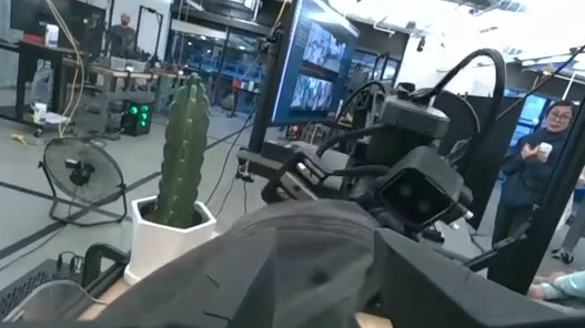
Query: is the spot at (137, 234) nearer to camera compared to the spot at (423, 294)
Write 1 for yes and 0 for no.
Result: 0
Query: is the spot at (64, 187) nearer to camera compared to the spot at (442, 294)
Write 1 for yes and 0 for no.
Result: 0
Query: is the spot at (16, 184) nearer to camera compared to the spot at (278, 192)
Write 1 for yes and 0 for no.
Result: 0
